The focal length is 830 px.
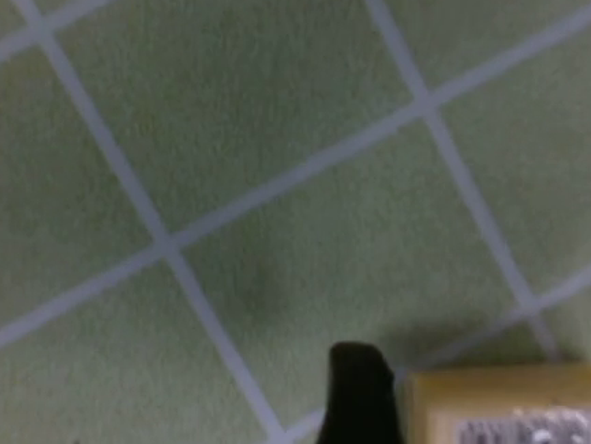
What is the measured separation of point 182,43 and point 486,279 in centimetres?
6.8

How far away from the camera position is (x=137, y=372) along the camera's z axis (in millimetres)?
145

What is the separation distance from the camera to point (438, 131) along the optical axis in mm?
145

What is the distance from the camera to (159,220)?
14.0 cm

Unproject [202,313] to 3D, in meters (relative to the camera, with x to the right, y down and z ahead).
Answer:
(-0.016, 0.016, 0.145)

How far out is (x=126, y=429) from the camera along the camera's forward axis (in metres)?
0.146

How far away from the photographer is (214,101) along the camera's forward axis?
0.138 meters

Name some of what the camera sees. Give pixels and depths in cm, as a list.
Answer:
- eraser (516, 440): 14.2 cm

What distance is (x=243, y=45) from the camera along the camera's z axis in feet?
0.449

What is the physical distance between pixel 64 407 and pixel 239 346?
1.27 inches

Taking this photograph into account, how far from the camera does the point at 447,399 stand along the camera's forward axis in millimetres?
141

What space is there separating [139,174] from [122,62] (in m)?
0.019

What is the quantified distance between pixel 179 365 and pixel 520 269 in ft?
0.208

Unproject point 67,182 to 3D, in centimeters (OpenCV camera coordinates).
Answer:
(-3.8, -0.7, 13.6)

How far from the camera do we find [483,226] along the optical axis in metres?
0.150
